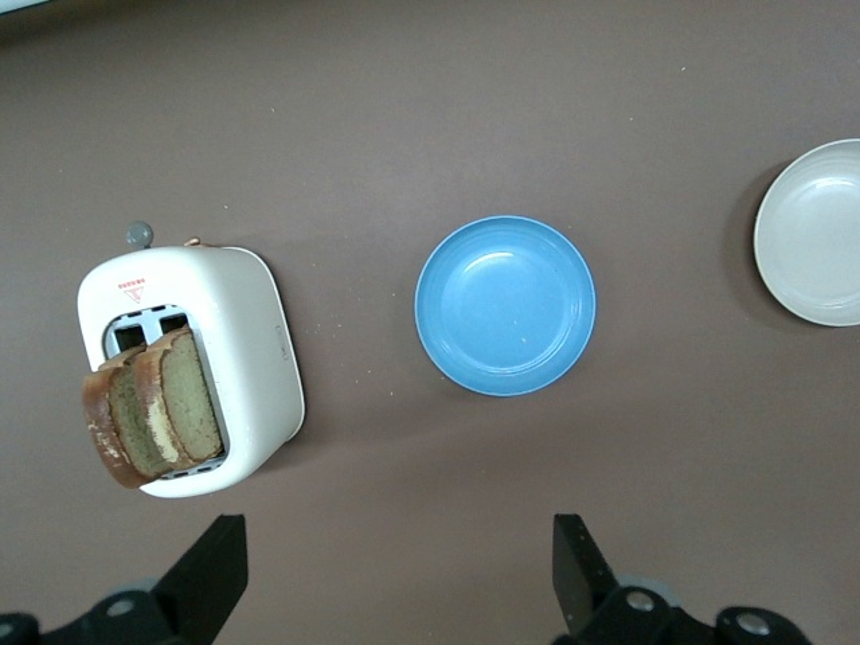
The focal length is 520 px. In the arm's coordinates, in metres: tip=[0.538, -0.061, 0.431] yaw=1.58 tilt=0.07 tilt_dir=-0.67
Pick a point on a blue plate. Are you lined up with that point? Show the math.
Blue plate: at (505, 303)
Going straight down, the gripper lands at: (441, 329)
Gap right in the picture ≈ 0.072 m
Gap up in the picture ≈ 0.028 m
Picture right, in the arm's axes = (cos(yaw), sin(yaw)) = (cos(1.58), sin(1.58)) = (-0.009, 1.000)
Picture up, in the arm's axes = (-sin(yaw), cos(yaw)) = (-1.000, -0.009)
Move = gap right × picture right + gap up × picture up = 0.072 × (-0.009, 1.000) + 0.028 × (-1.000, -0.009) = (-0.029, 0.072) m
Goal = tip + move = (0.538, -0.061) + (-0.029, 0.072) = (0.509, 0.011) m
Length of the move = √((-0.029)² + 0.072²) = 0.078 m
Lined up (within 0.02 m)? 0.078 ≥ 0.02, so no
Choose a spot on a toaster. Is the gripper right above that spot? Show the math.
Toaster: at (217, 289)
Going straight down, the gripper lands at: (441, 329)
Gap right in the picture ≈ -0.192 m
Gap up in the picture ≈ 0.058 m
Picture right, in the arm's axes = (cos(yaw), sin(yaw)) = (cos(1.58), sin(1.58)) = (-0.009, 1.000)
Picture up, in the arm's axes = (-sin(yaw), cos(yaw)) = (-1.000, -0.009)
Move = gap right × picture right + gap up × picture up = -0.192 × (-0.009, 1.000) + 0.058 × (-1.000, -0.009) = (-0.056, -0.193) m
Goal = tip + move = (0.538, -0.061) + (-0.056, -0.193) = (0.482, -0.254) m
Length of the move = √((-0.056)² + (-0.193)²) = 0.201 m
Lined up (within 0.02 m)? 0.201 ≥ 0.02, so no
